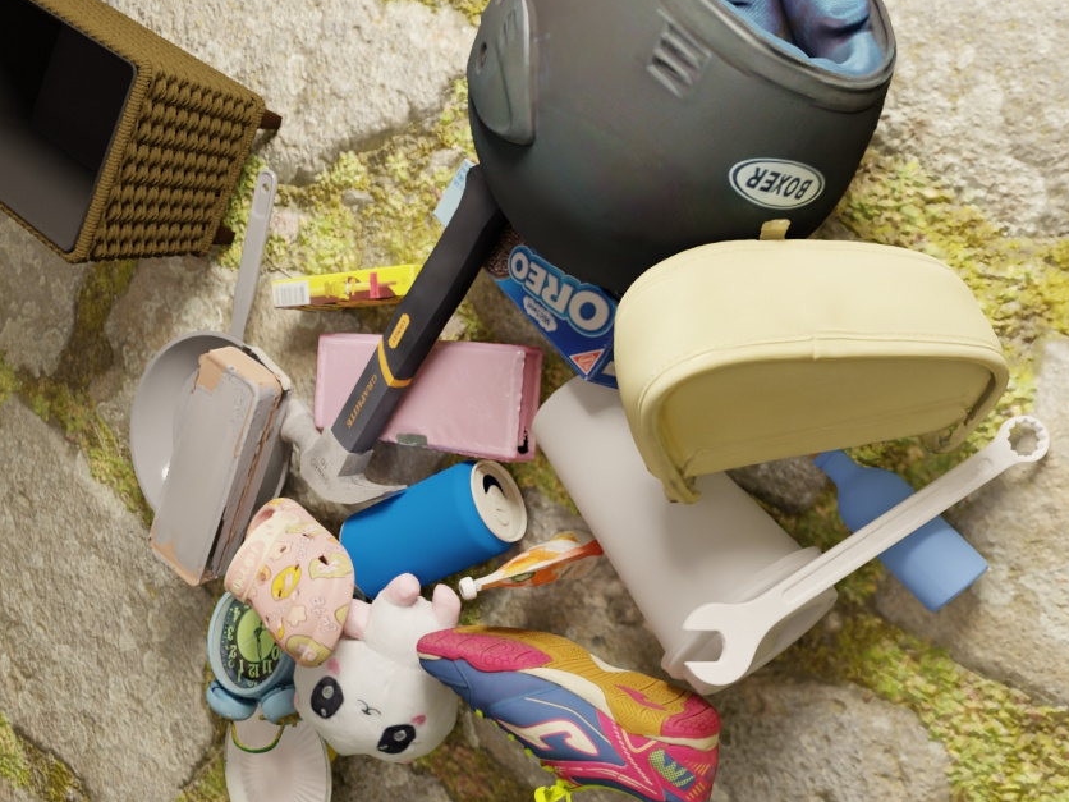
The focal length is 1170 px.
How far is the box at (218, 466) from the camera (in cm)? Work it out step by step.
Edges: (247, 352), (191, 585)
Real size parallel to the image plane ≈ 20.9 cm
Size in the image = √((247 - 191)² + (585 - 352)²) = 240 px
Distance = focal length · real size / size in the image = 1170 · 20.9 / 240 = 101.9 cm
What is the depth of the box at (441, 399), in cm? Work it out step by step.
Edges: (314, 386), (538, 403)
Real size parallel to the image plane ≈ 18.5 cm
Size in the image = √((538 - 314)² + (403 - 386)²) = 225 px
Distance = focal length · real size / size in the image = 1170 · 18.5 / 225 = 96.2 cm
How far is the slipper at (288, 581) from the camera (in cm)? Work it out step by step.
Edges: (245, 536), (343, 629)
Real size parallel to the image plane ≈ 11.0 cm
Size in the image = √((343 - 245)² + (629 - 536)²) = 135 px
Distance = focal length · real size / size in the image = 1170 · 11.0 / 135 = 95.3 cm
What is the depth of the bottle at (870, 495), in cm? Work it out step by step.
Edges: (821, 453), (962, 592)
Real size parallel to the image plane ≈ 13.1 cm
Size in the image = √((962 - 821)² + (592 - 453)²) = 198 px
Distance = focal length · real size / size in the image = 1170 · 13.1 / 198 = 77.4 cm
